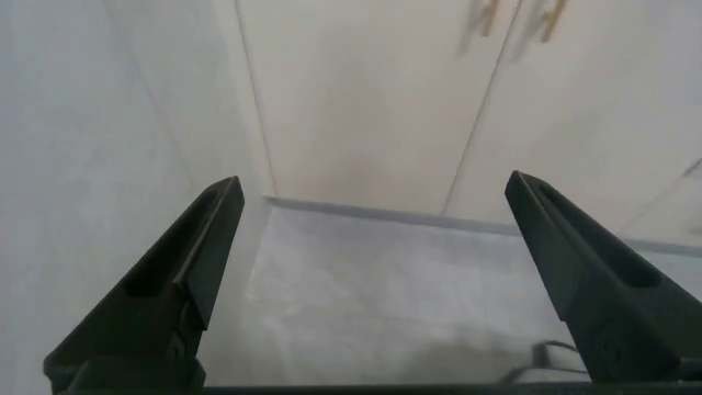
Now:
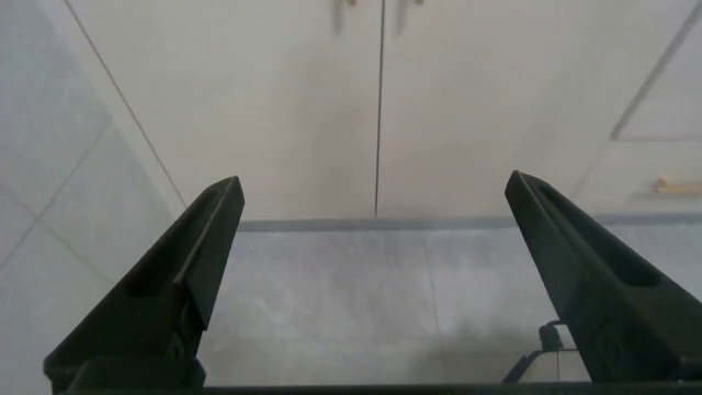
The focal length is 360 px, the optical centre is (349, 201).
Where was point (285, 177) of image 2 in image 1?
[374, 168]
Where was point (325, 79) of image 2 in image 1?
[438, 91]
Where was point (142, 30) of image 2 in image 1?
[293, 30]
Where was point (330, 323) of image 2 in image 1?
[390, 302]
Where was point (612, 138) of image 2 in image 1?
[684, 176]
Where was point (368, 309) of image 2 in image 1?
[423, 295]
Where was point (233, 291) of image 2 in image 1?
[304, 261]
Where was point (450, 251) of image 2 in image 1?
[501, 254]
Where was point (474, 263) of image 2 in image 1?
[523, 268]
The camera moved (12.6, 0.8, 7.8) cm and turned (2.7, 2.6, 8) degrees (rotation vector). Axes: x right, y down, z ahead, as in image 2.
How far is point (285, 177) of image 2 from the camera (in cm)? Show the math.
In image 1: (374, 168)
Lens distortion: small
With the camera's turn undone = (374, 168) rotated by (-2.7, -2.6, -8) degrees = (354, 183)
Parallax in x = 354 - 285 = 69 px
Pixels from centre = 354 - 349 = 5 px
Depth = (focal length · move right - pixels from centre · move ahead) / parallax = (360 · 12.6 - 5 · 7.8) / 69 = (4536 - 39) / 69 = 4497 / 69 = 65.2 cm
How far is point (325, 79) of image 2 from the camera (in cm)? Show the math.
In image 1: (438, 91)
Lens distortion: small
With the camera's turn undone = (438, 91) rotated by (-2.7, -2.6, -8) degrees = (405, 100)
Parallax in x = 405 - 325 = 80 px
Pixels from centre = 405 - 349 = 56 px
Depth = (focal length · move right - pixels from centre · move ahead) / parallax = (360 · 12.6 - 56 · 7.8) / 80 = (4536 - 436.8) / 80 = 4099.2 / 80 = 51.2 cm
